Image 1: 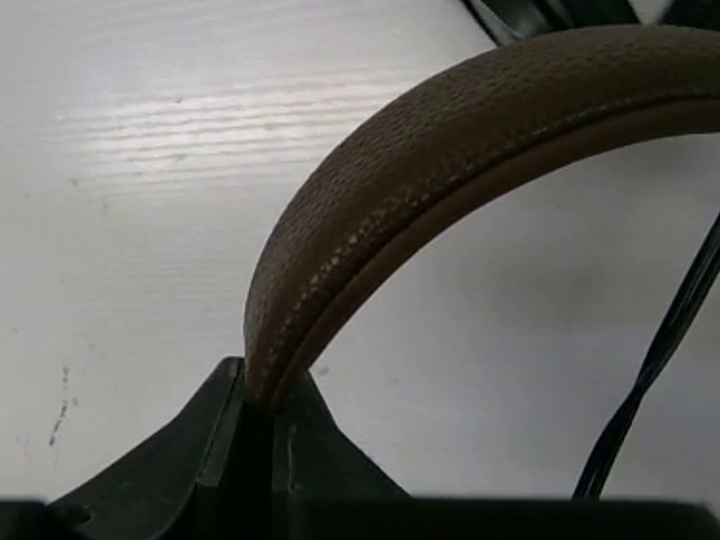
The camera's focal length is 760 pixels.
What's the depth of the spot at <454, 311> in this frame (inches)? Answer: 12.2 inches
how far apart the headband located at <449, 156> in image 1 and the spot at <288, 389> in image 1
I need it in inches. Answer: 1.6 inches
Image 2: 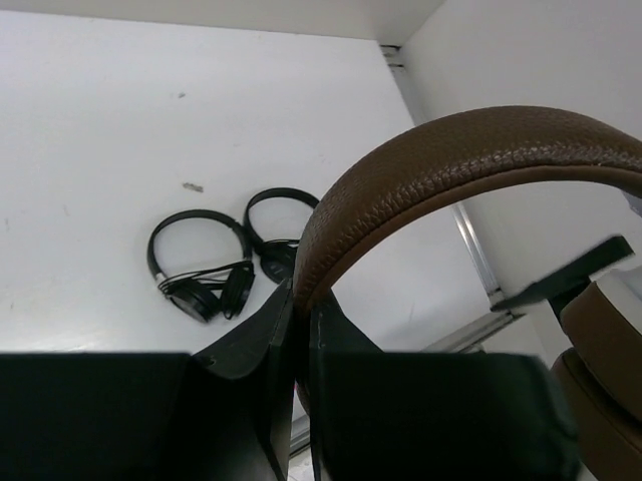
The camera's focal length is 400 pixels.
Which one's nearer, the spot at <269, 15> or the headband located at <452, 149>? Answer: the headband located at <452, 149>
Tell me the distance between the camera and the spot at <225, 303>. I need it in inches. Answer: 20.7 inches
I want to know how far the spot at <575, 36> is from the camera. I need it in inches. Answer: 27.8 inches
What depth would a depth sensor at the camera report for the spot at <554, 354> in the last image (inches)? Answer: 34.2 inches
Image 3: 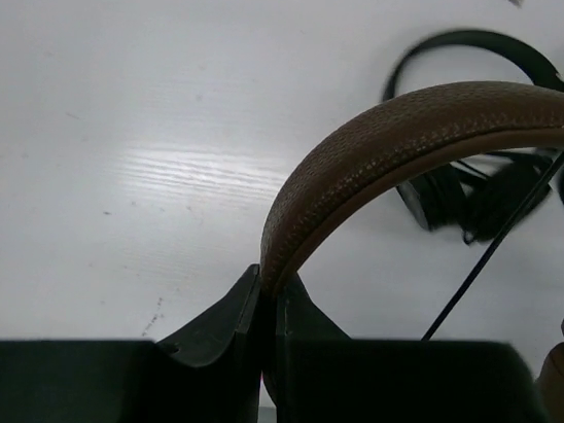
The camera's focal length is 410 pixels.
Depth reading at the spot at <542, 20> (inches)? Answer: 13.5 inches
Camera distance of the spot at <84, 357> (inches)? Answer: 1.3 inches
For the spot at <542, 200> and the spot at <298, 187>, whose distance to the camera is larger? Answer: the spot at <542, 200>
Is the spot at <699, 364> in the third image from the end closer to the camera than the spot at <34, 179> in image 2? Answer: yes
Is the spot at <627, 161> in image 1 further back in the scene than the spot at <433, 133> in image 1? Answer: yes
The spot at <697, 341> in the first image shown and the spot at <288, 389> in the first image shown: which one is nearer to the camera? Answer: the spot at <288, 389> in the first image shown
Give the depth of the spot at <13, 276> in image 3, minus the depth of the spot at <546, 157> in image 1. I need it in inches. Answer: 10.4 inches
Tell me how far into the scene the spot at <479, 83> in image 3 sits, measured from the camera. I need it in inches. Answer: 4.1 inches
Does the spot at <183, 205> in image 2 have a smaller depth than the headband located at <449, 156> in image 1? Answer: no
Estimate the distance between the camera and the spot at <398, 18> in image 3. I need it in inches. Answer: 13.7 inches
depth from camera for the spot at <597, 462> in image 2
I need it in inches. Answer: 5.9 inches
